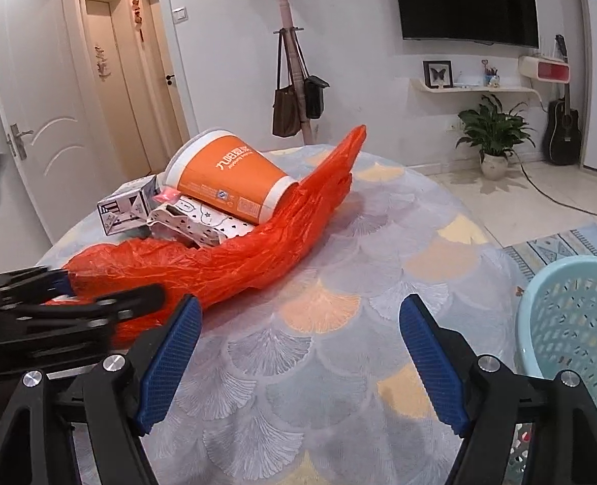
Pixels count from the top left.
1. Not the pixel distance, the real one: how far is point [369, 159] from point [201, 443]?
388 millimeters.
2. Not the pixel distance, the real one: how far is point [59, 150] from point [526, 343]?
2312 millimeters.
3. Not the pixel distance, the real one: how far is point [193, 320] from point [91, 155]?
2452 millimeters.
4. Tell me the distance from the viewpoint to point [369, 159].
419 millimeters.
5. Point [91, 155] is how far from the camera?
1913 millimeters.
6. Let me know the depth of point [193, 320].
106 millimeters.
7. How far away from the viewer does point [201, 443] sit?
154 millimeters.
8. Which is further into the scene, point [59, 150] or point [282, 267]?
Point [59, 150].
